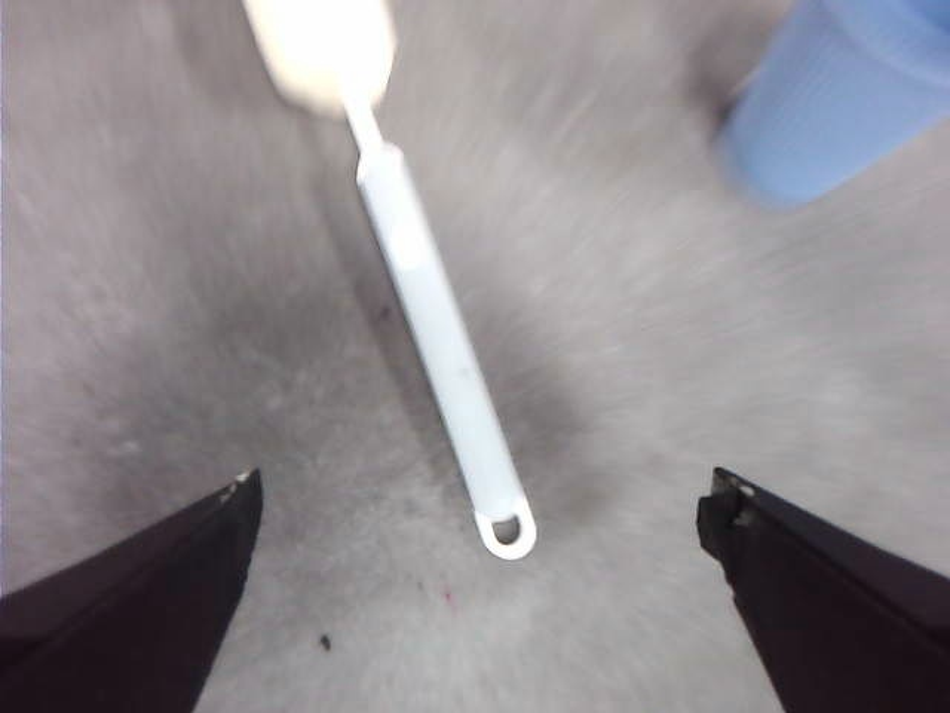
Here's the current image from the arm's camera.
- does the tool need to go right to center on the brush handle at 438,349
= no
- How far should I advance the hand so its fingertips are level with the brush handle at 438,349? Report lengths in centimeters. Just the number.
= 14.0
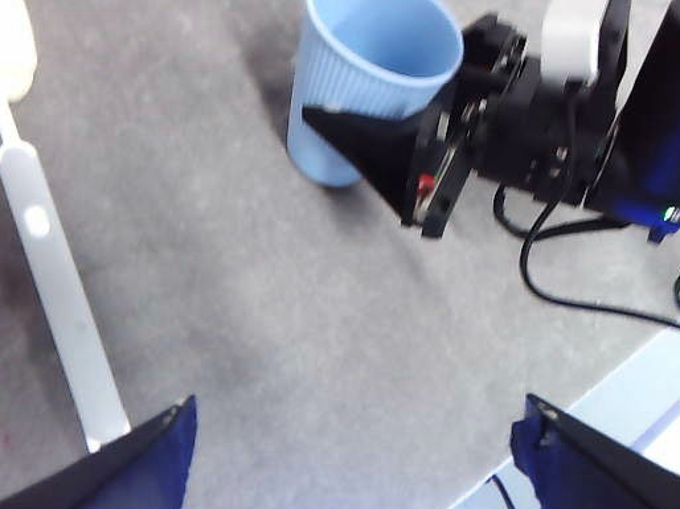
- does the tool need to go right to center on the brush at 52,288
= no
- How far should I advance the hand so its fingertips are level with the brush at 52,288? Report lengths in centimeters. Just the number.
= 17.3
